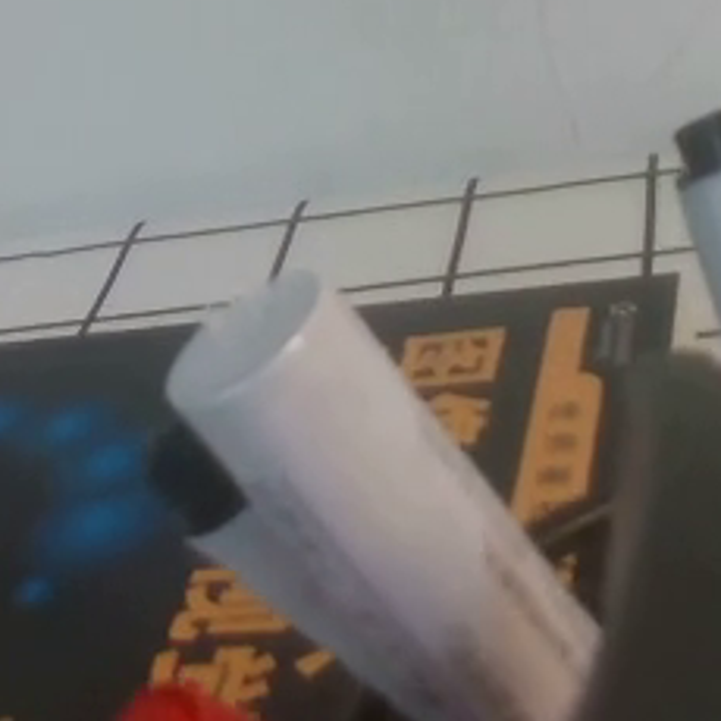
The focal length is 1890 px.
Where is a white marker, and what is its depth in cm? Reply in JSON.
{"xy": [352, 478], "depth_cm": 14.2}
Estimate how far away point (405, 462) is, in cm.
14.4
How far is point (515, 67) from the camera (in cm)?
48.4
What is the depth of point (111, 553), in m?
0.33
